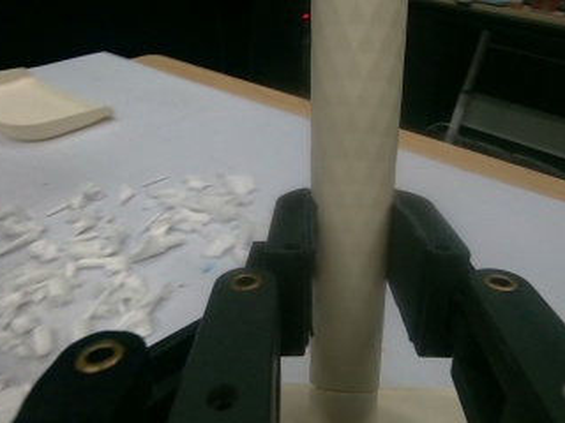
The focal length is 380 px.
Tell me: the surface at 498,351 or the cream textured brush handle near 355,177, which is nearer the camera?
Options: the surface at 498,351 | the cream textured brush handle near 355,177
the surface at 498,351
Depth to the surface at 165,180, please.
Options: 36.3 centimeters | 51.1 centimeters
36.3 centimeters
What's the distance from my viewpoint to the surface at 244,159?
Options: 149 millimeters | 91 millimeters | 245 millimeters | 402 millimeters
402 millimeters
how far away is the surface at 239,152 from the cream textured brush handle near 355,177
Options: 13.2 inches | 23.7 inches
13.2 inches
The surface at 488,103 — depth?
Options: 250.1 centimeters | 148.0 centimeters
148.0 centimeters
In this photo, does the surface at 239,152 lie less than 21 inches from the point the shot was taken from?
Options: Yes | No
Yes
